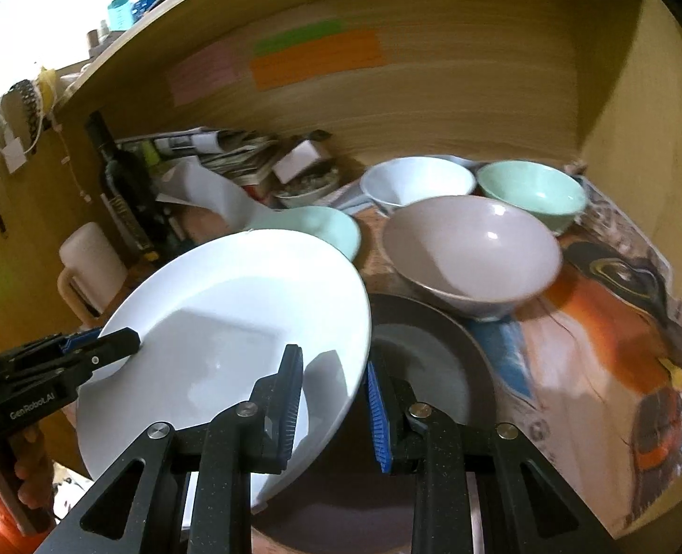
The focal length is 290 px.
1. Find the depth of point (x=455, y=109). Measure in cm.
35
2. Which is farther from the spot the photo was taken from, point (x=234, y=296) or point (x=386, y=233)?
point (x=386, y=233)
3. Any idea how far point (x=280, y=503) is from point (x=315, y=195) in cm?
36
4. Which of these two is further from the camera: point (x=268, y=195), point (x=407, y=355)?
point (x=268, y=195)
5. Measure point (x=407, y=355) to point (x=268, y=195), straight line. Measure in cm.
32
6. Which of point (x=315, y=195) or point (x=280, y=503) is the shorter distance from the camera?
point (x=280, y=503)
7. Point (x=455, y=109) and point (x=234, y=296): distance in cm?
39
